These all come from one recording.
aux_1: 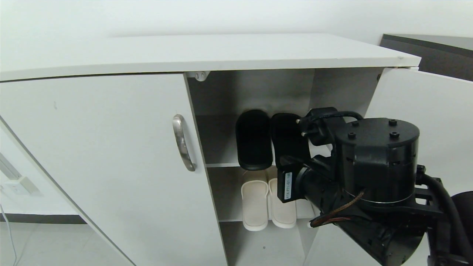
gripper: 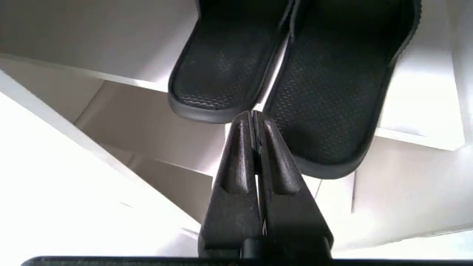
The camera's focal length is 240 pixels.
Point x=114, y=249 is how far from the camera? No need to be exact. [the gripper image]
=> 0.76m, roughly.
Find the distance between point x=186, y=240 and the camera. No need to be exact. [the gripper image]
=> Estimated at 0.74m.
